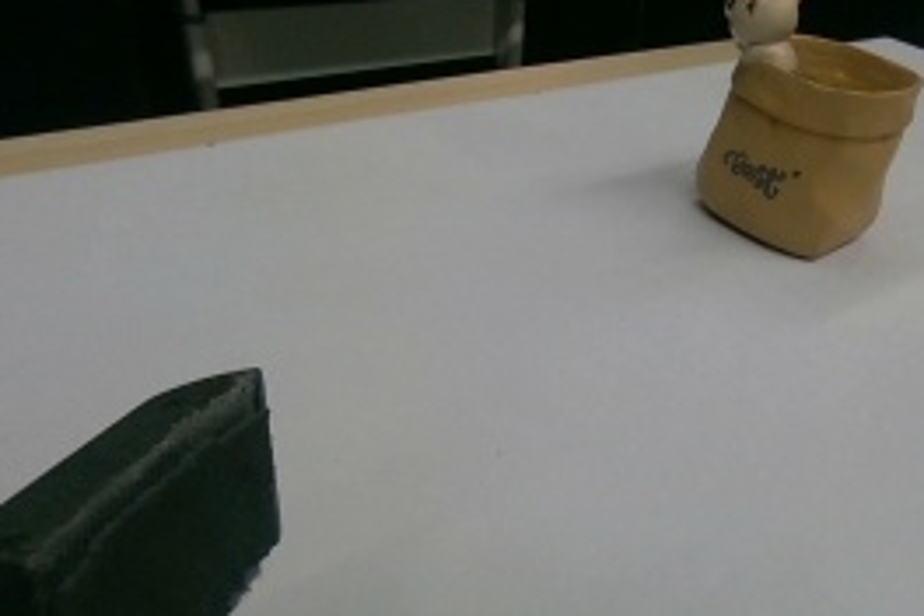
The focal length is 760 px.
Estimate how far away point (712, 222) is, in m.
0.363
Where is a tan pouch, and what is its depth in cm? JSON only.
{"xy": [806, 134], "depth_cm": 31.1}
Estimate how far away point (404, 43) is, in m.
1.770
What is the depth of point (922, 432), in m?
0.260
